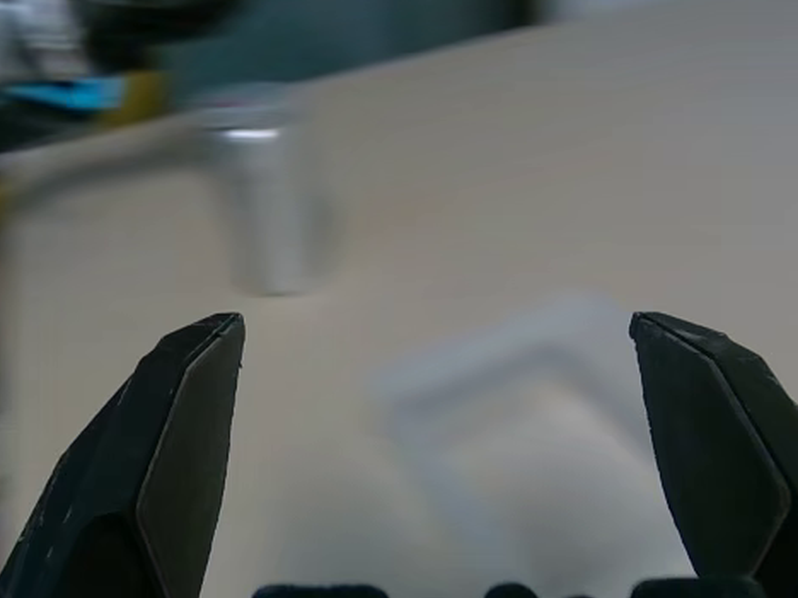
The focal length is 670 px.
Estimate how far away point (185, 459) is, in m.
0.094
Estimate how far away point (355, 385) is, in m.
0.324
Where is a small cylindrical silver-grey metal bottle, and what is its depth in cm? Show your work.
Position in the image: (263, 154)
Edge pixels: (245, 84), (293, 292)
Size in pixels = sqrt((293 - 245)^2 + (292 - 84)^2) = 213 px
Actual size ≈ 12.2 cm
Depth = focal length * actual size / size in pixels = 670 * 12.2 / 213 = 38.4 cm
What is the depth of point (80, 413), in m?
0.337
